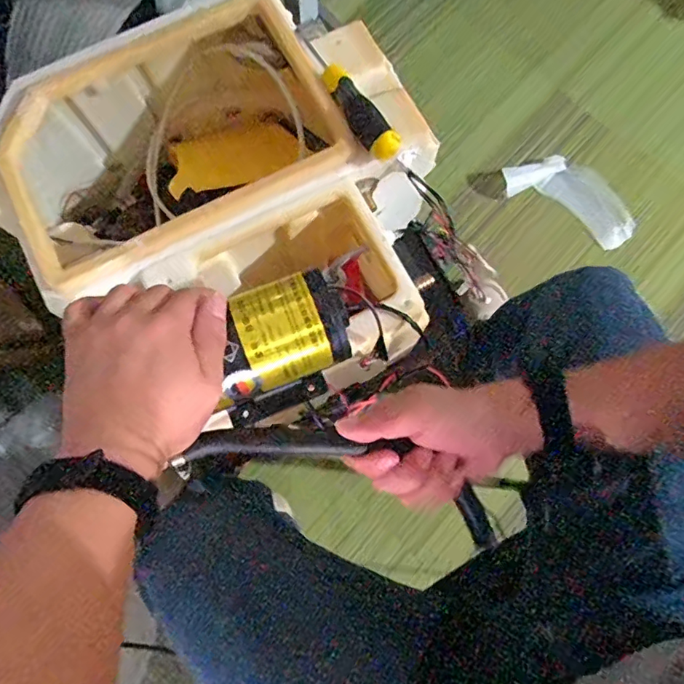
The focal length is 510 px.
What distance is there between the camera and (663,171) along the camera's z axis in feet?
4.420

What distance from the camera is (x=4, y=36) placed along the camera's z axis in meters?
0.943

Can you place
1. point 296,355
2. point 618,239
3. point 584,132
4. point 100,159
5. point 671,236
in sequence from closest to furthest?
point 296,355 → point 100,159 → point 618,239 → point 584,132 → point 671,236

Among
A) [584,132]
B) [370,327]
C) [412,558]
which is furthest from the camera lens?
[584,132]

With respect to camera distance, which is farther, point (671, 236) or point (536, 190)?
point (671, 236)

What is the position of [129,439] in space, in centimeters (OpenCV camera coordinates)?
(-12.3, 5.6, 29.2)

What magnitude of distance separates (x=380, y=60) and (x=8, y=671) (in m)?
0.527

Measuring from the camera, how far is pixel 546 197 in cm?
117.8

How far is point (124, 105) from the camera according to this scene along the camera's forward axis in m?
0.580

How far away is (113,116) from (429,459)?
0.527 m

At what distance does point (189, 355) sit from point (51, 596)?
0.462 feet

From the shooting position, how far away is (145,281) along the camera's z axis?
0.441 metres

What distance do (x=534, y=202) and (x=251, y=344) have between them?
3.484 ft

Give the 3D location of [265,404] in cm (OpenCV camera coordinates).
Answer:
(-6.1, 5.1, 40.9)

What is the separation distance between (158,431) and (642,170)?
1.513 metres

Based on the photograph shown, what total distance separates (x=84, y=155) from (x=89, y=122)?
1.79 inches

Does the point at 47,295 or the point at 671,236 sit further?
the point at 671,236

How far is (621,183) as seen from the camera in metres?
1.471

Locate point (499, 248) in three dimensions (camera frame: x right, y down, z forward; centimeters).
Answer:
(43.4, -25.7, 139.7)

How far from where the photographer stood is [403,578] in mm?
1017

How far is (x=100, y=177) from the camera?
0.648 metres

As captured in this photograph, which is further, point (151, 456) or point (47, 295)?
point (47, 295)

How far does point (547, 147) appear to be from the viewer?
58.46 inches
